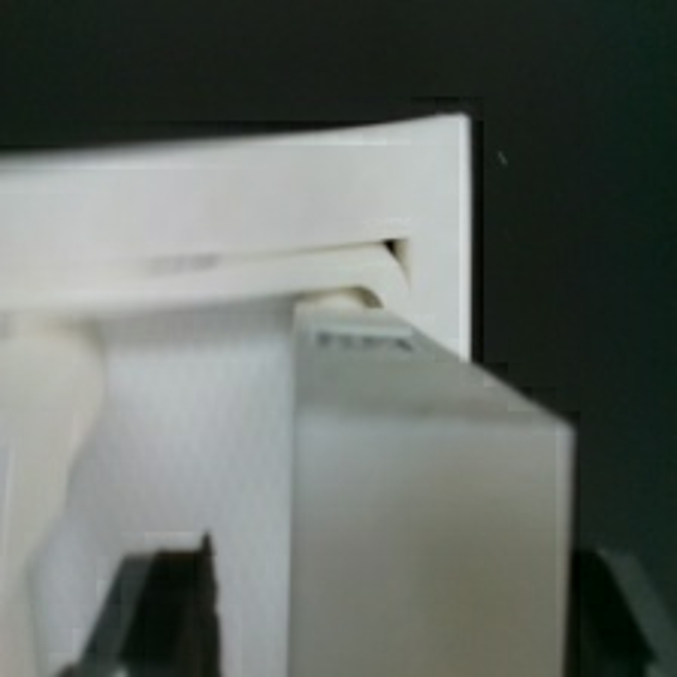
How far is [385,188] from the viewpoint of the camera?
15.6cm

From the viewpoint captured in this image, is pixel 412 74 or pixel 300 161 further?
pixel 412 74

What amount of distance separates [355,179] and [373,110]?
0.031 meters

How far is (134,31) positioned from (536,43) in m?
0.146

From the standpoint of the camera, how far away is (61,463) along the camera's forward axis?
151mm

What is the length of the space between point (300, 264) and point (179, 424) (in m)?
0.067

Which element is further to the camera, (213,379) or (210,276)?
(213,379)

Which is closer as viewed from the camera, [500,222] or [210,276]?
[210,276]

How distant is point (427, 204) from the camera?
15.8 centimetres

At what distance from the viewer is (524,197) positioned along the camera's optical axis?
0.188 m

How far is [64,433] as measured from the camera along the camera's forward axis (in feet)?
0.496

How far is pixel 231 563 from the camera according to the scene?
0.645ft

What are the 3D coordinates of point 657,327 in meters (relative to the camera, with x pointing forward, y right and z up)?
(0.201, 0.132, 0.001)

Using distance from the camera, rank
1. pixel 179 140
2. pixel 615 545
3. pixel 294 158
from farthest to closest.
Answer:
pixel 615 545, pixel 179 140, pixel 294 158

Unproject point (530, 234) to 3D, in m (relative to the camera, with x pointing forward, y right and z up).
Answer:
(0.190, 0.074, 0.022)

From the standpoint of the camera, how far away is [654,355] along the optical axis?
7.99 inches

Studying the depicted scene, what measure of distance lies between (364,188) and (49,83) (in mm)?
111

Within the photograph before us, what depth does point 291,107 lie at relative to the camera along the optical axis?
17.5cm

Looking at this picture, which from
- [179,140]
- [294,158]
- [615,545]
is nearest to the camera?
[294,158]

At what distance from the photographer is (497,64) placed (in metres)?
0.180

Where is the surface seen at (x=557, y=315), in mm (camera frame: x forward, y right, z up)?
(196, 88, 4)

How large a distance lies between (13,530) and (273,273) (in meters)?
0.081
